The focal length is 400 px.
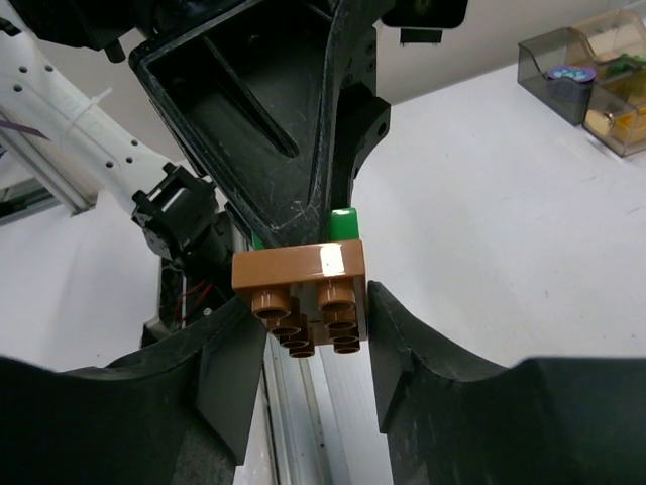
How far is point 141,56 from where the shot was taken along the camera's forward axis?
0.122m

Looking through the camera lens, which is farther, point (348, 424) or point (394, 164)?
point (394, 164)

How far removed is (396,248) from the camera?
48.5cm

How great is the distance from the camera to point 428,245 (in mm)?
476

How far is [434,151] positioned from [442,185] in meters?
0.077

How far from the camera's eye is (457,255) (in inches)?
17.95

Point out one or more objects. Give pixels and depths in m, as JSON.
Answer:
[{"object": "green stud", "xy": [343, 225], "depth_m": 0.116}]

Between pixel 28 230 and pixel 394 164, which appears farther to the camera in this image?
pixel 28 230

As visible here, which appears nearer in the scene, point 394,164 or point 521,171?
point 521,171

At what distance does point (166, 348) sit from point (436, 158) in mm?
544

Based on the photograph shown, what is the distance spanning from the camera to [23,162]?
0.635 meters

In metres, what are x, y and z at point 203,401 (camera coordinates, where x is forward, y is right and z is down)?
(0.082, -0.027, 0.034)

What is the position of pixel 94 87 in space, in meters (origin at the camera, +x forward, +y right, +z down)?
(0.604, -0.366, -0.234)

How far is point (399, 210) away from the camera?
52.6 centimetres

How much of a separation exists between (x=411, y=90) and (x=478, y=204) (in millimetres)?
337

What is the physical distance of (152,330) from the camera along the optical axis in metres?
0.492

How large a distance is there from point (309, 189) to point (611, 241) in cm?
42.8

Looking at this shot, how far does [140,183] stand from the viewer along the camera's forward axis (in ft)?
1.346
